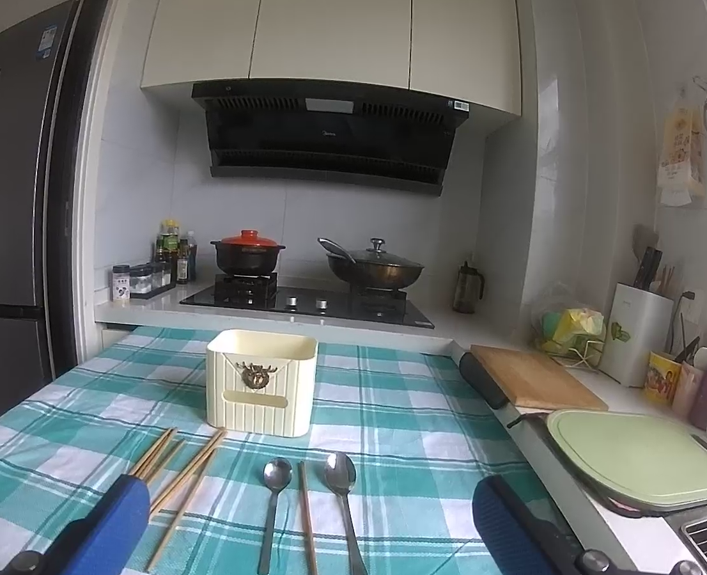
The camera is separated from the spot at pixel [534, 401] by 0.60 m.
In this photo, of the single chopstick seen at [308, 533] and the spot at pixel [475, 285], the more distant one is the spot at pixel [475, 285].
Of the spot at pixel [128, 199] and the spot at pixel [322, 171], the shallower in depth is the spot at pixel [128, 199].
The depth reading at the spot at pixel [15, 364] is 0.93 m.
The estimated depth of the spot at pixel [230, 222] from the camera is 1.54 m.
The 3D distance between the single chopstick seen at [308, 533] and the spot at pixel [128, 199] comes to 1.20 m.
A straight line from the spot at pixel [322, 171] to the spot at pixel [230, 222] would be 0.43 m long.
